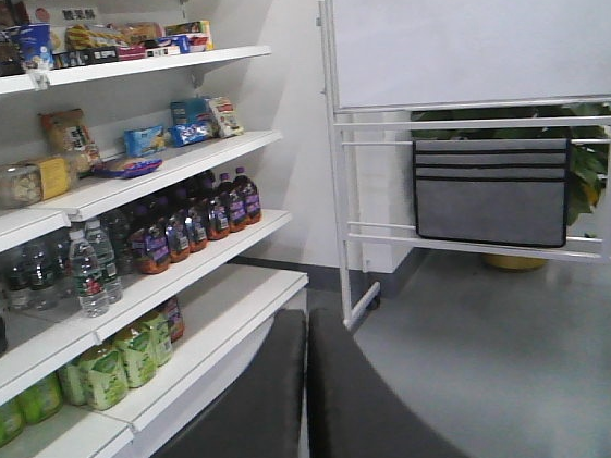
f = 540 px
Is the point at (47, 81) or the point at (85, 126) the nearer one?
the point at (47, 81)

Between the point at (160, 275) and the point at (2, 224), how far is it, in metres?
around 0.48m

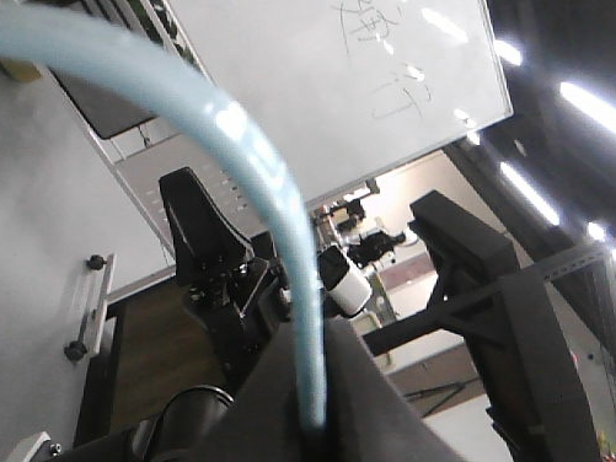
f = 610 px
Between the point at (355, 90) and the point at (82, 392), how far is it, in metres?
around 1.28m

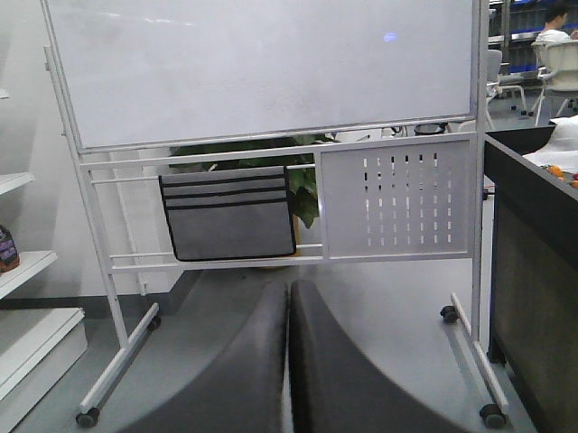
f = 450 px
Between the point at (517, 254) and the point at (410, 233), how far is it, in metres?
around 0.29m

